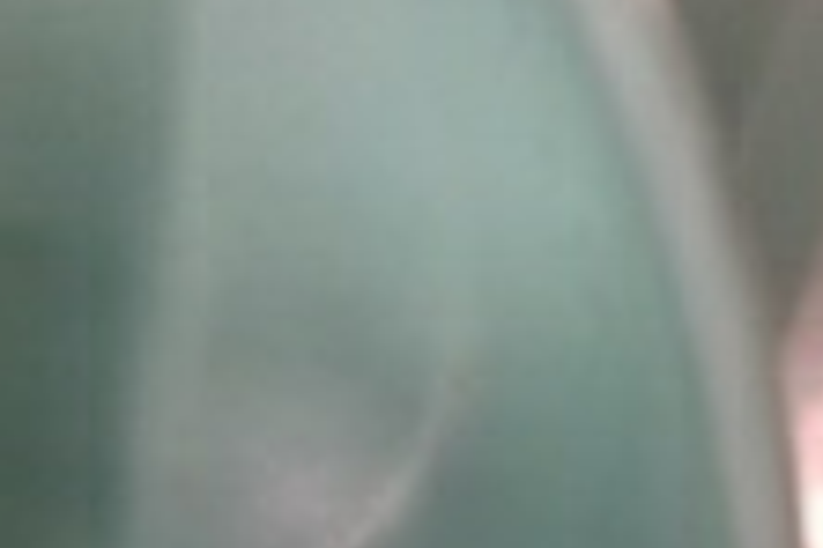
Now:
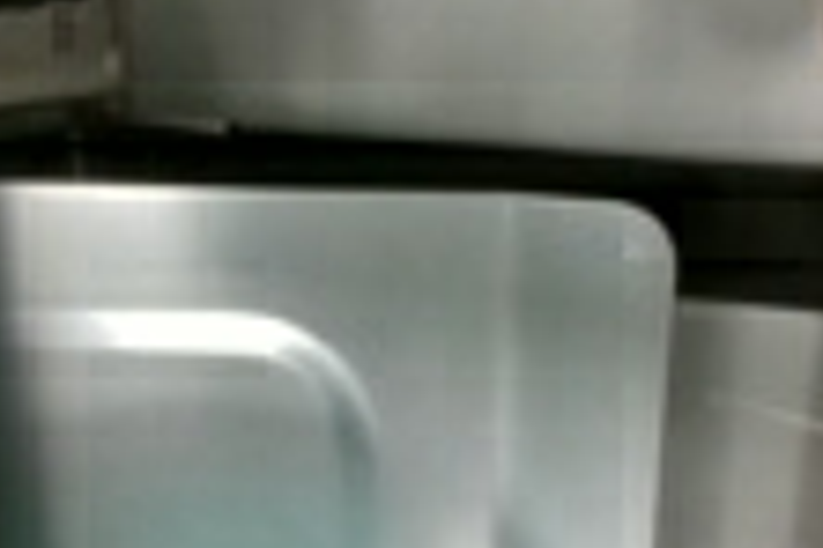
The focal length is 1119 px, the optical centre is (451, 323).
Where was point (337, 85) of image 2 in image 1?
out of view
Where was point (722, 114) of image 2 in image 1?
out of view
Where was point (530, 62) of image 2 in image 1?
out of view
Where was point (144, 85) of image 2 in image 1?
out of view
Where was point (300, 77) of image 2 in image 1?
out of view
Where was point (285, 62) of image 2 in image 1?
out of view
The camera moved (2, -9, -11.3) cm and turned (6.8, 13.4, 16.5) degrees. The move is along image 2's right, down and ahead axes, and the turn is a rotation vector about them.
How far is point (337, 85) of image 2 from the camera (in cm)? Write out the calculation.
Match in image 1: out of view, so can't triangulate
Depth ≈ 23.4 cm
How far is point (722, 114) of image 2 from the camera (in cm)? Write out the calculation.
Match in image 1: out of view, so can't triangulate
Depth ≈ 22.1 cm
